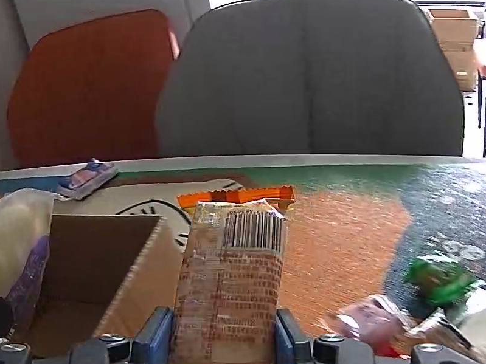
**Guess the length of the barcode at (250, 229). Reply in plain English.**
close to 1.9 centimetres

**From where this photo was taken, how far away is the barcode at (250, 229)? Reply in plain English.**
Estimated at 14.7 centimetres.

